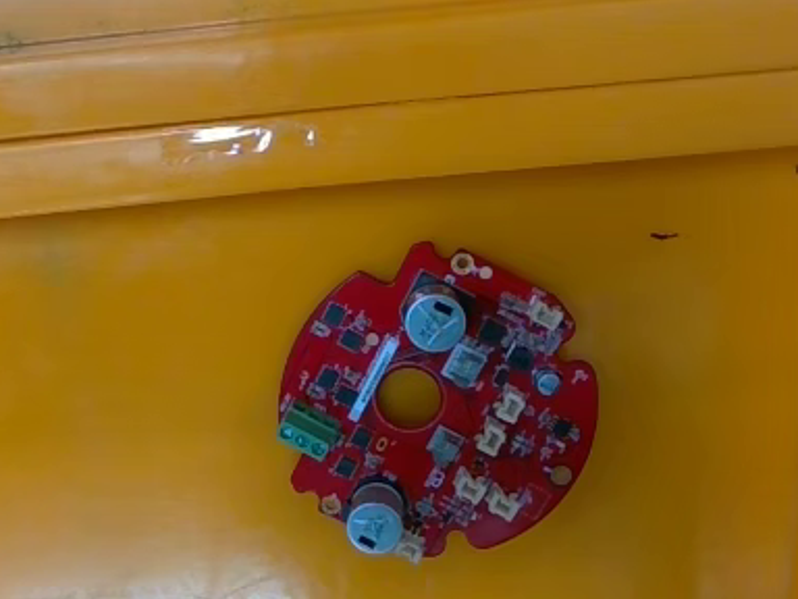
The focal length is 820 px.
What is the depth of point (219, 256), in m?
0.23
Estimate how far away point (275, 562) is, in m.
0.27
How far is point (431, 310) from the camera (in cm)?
21.7
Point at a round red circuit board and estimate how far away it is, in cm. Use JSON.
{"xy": [508, 429], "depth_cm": 23.6}
